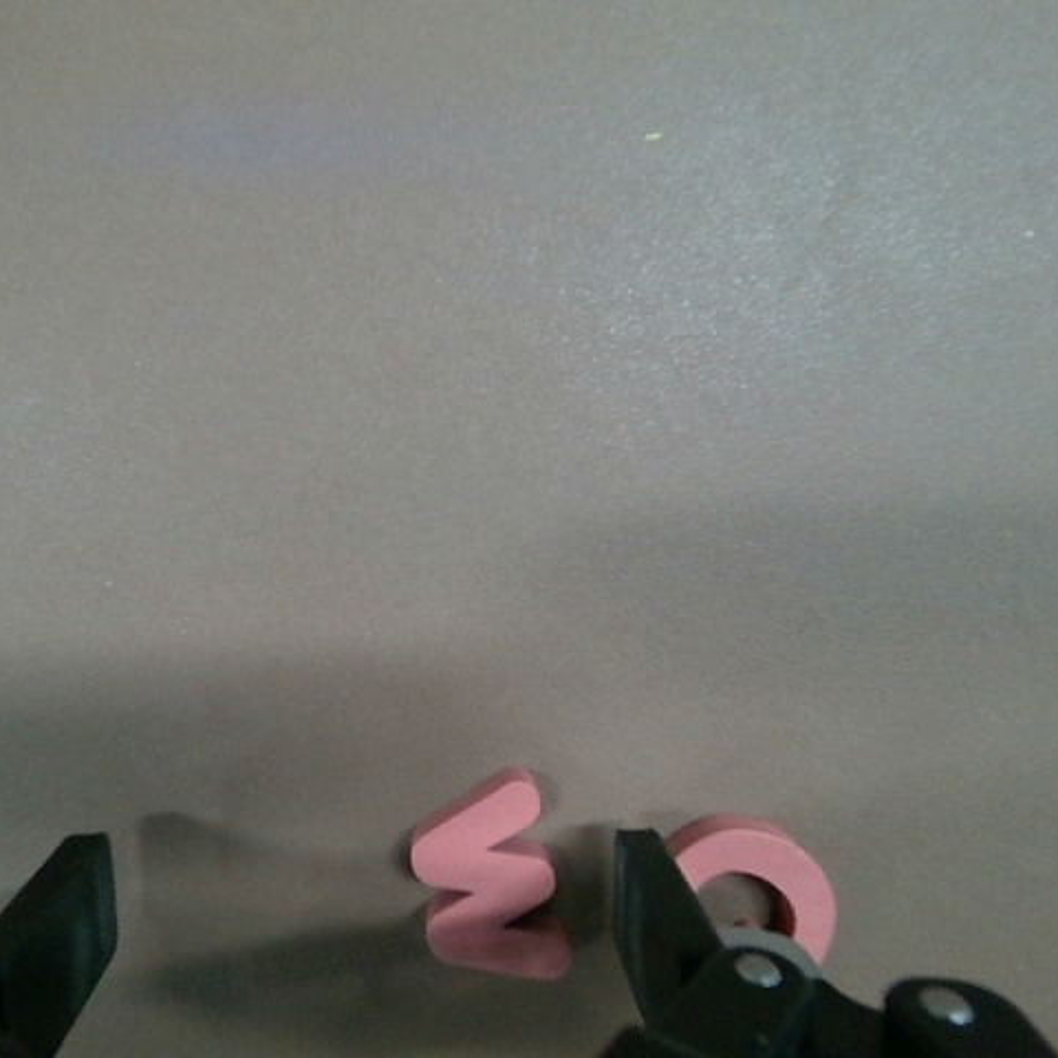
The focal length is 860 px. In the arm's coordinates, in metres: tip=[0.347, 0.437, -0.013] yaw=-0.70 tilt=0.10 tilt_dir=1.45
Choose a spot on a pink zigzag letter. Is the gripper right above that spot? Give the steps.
Pink zigzag letter: pixel (488, 876)
Where the gripper would land: (365, 842)
Gap right in the image ≈ 0.023 m
Gap up in the image ≈ -0.001 m
Image right, in the arm's axes = (cos(yaw), sin(yaw)) = (cos(-0.70), sin(-0.70)) = (0.765, -0.644)
Image up, in the arm's axes = (-sin(yaw), cos(yaw)) = (0.644, 0.765)
Move = gap right × image right + gap up × image up = 0.023 × (0.765, -0.644) + (-0.001) × (0.644, 0.765) = (0.017, -0.016) m
Goal = tip + move = (0.347, 0.437) + (0.017, -0.016) = (0.364, 0.421) m
Distance to move = √(0.017² + (-0.016)²) = 0.023 m
Lined up (within 0.02 m)? 0.023 ≥ 0.02, so no
